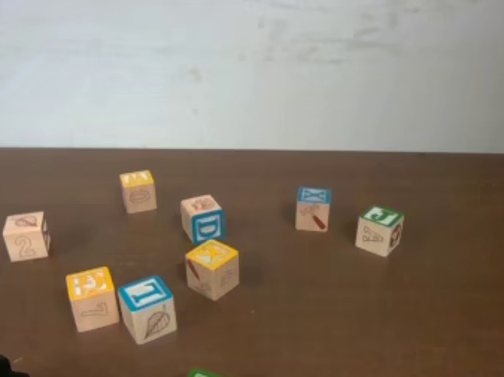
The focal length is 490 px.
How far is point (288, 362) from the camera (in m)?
0.32
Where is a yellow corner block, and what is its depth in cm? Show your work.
Location: (87, 283)
Opposite edges: (67, 289), (110, 278)
Apparent span = sqrt((110 - 67)^2 + (289 - 278)^2) = 44 px
Real span ≈ 3.0 cm
Depth = focal length * real span / apparent span = 490 * 3.0 / 44 = 33.4 cm
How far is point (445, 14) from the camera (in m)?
0.54
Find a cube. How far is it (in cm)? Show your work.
Location: (146, 301)
Opposite edges: (138, 280), (157, 337)
Apparent span = sqrt((157 - 138)^2 + (337 - 280)^2) = 60 px
Real span ≈ 4.1 cm
Depth = focal length * real span / apparent span = 490 * 4.1 / 60 = 33.5 cm
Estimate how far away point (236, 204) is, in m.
0.50
